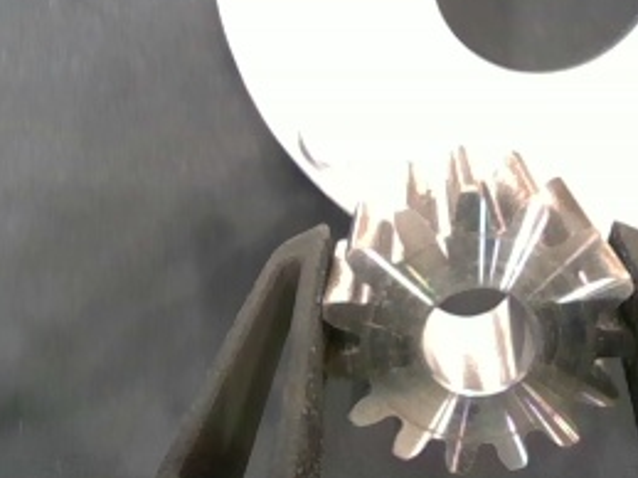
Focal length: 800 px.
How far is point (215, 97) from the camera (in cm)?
17.8
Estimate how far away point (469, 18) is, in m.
0.170
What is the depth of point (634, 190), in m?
0.176
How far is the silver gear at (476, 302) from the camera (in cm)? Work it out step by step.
Actual size: about 4.2 cm
Edges: (450, 469), (498, 169)
Apparent size = sqrt((498 - 450)^2 + (469 - 169)^2) = 304 px
Depth = focal length * actual size / apparent size = 800 * 4.2 / 304 = 11.1 cm
